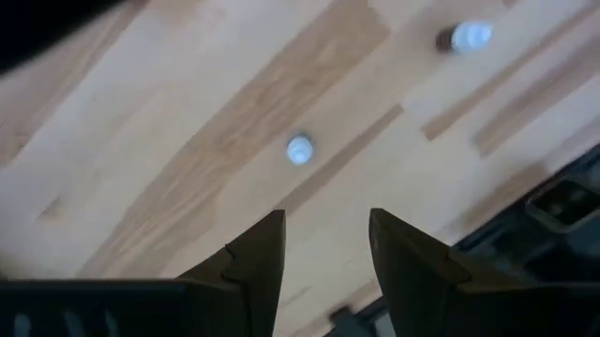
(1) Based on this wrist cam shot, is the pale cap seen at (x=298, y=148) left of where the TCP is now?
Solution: yep
